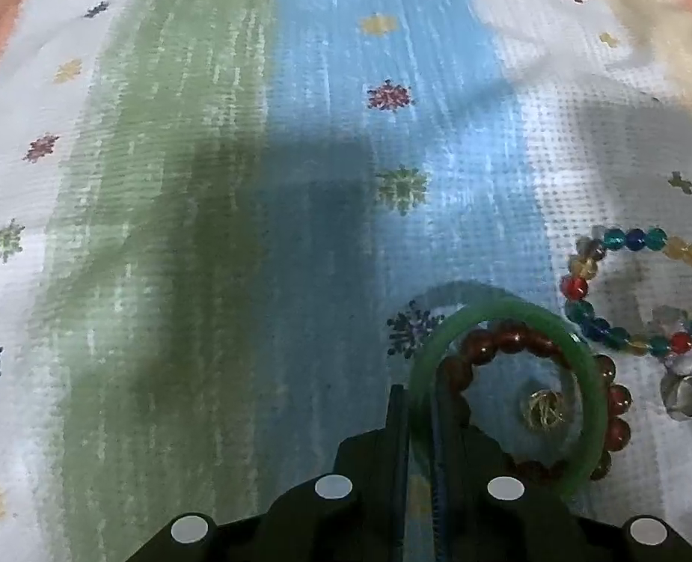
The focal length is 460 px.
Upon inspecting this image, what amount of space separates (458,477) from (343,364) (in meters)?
0.086

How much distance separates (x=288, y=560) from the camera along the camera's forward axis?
2.41 inches

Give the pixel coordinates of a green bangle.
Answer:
(567, 341)

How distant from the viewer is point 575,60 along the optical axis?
21.3cm

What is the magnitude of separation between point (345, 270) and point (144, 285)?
81 millimetres

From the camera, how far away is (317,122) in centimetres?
20.2

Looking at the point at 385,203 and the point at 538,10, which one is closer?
the point at 385,203

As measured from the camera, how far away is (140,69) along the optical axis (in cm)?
22.1

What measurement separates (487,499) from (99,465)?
0.470ft

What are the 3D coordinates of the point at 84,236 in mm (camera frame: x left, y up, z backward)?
(118, 20, -182)

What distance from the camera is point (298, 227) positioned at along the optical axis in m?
0.181

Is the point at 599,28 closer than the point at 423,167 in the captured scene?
No

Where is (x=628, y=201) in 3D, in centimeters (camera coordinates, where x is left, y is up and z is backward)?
(-12.7, 3.7, -17.9)

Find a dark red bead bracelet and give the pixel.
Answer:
[616,393]

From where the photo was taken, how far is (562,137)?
191mm

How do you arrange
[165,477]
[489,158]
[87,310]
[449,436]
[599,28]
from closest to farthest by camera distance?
[449,436] → [165,477] → [87,310] → [489,158] → [599,28]

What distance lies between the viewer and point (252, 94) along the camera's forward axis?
21.0 cm

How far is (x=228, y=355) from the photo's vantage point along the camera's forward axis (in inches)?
6.44

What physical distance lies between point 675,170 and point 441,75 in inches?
5.11
